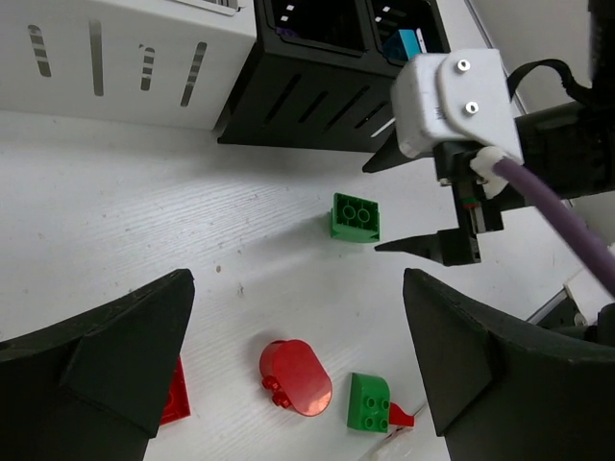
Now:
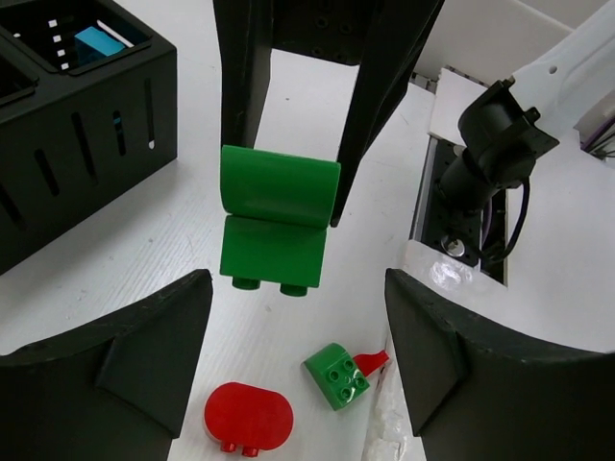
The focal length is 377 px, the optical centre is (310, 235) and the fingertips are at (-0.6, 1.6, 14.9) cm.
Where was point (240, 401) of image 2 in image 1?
[303, 360]
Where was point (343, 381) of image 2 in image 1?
[373, 412]
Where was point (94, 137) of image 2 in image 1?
[356, 107]
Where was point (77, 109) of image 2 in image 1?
[371, 84]
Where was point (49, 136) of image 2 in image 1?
[339, 89]
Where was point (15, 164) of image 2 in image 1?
[307, 91]
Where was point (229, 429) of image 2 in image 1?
[284, 373]
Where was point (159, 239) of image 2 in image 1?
[324, 202]
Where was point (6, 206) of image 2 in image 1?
[273, 108]
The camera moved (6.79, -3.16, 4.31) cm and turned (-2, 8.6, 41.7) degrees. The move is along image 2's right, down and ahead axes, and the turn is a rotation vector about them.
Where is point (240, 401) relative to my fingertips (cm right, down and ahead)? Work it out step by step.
In image 1: (303, 360)
Lens distortion: small
With the camera's turn undone = (303, 360) rotated by (2, -8.6, -41.7) degrees = (331, 339)
Disparity in x = 331 − 240 = 91 px
Pixels from centre = 331 − 310 = 21 px
Depth = (focal length × move right − pixels from centre × move ahead) / disparity = (377 × 6.79 − 21 × 4.31) / 91 = (2559.83 − 90.51) / 91 = 2469.32 / 91 = 27.1 cm
Right of the camera = (x − centre x) × depth / focal length = (240 − 310) × 27.1 / 377 = -5.0 cm
Down from the camera = (y − centre y) × depth / focal length = (401 − 235) × 27.1 / 377 = 11.9 cm
Offset = (right, down, depth) − fingertips = (-5.0, 11.9, 27.1) − (-0.6, 1.6, 14.9) = (-4.4, 10.3, 12.2) cm
Between the fingers? no
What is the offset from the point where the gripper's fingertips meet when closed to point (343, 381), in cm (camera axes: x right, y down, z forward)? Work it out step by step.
In image 1: (373, 412)
Lens distortion: small
With the camera's turn undone = (373, 412) rotated by (2, -8.6, -41.7) degrees = (412, 328)
Disparity in x = 412 − 343 = 69 px
Pixels from centre = 412 − 310 = 102 px
Depth = (focal length × move right − pixels from centre × move ahead) / disparity = (377 × 6.79 − 102 × 4.31) / 69 = (2559.83 − 439.62) / 69 = 2120.21 / 69 = 30.7 cm
Right of the camera = (x − centre x) × depth / focal length = (343 − 310) × 30.7 / 377 = 2.7 cm
Down from the camera = (y − centre y) × depth / focal length = (381 − 235) × 30.7 / 377 = 11.9 cm
Offset = (right, down, depth) − fingertips = (2.7, 11.9, 30.7) − (-0.6, 1.6, 14.9) = (3.3, 10.3, 15.8) cm
Between the fingers? no
